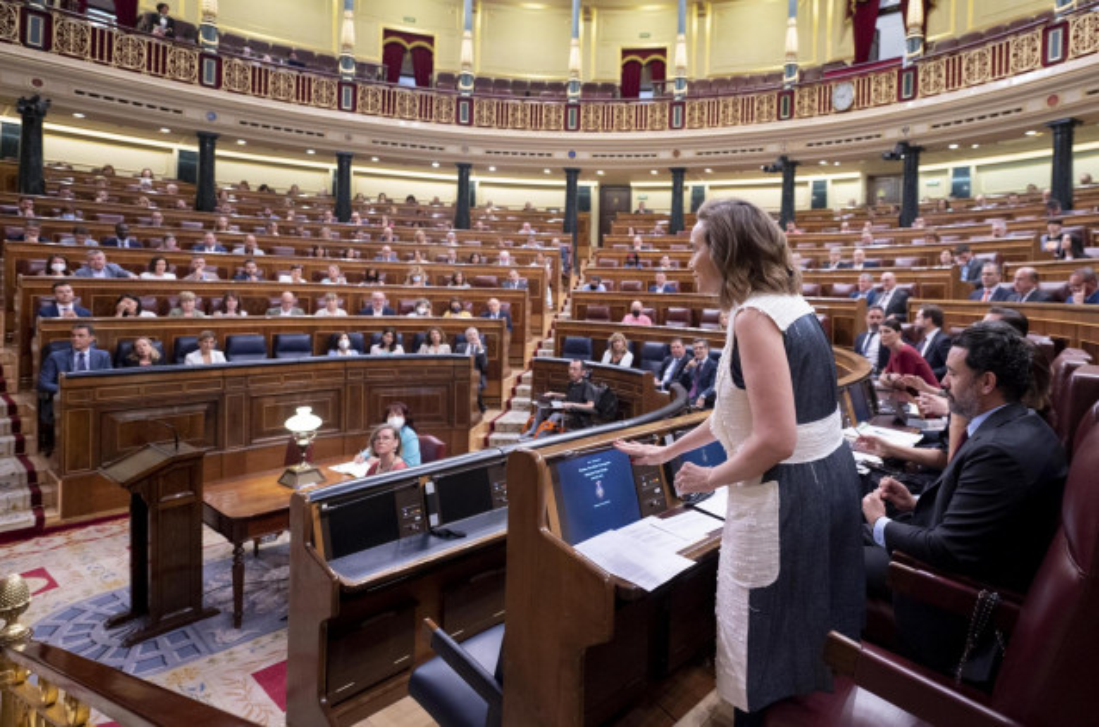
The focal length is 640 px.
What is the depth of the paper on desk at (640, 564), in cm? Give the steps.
Opposite edges: (574, 546), (693, 563)
True span ≈ 25.3 cm
Apparent span = √((693 − 574)² + (563 − 546)²) = 120 px
Distance from the camera = focal length × true span ÷ apparent span = 640 × 25.3 ÷ 120 = 134.9 cm
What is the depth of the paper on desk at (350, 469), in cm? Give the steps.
Opposite edges: (328, 467), (369, 469)
True span ≈ 22.0 cm
Apparent span = √((369 − 328)² + (469 − 467)²) = 41 px
Distance from the camera = focal length × true span ÷ apparent span = 640 × 22.0 ÷ 41 = 343.4 cm
